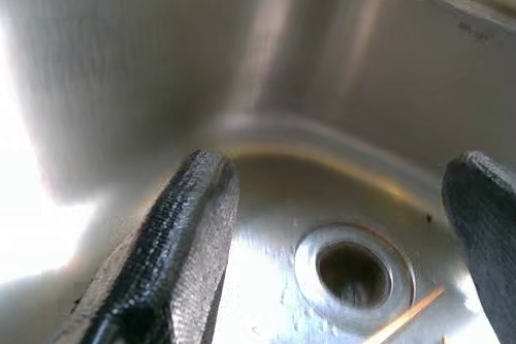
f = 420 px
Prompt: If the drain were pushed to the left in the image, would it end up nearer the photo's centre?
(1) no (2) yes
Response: 2

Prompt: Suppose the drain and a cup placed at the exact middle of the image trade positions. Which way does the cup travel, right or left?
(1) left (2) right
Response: 2

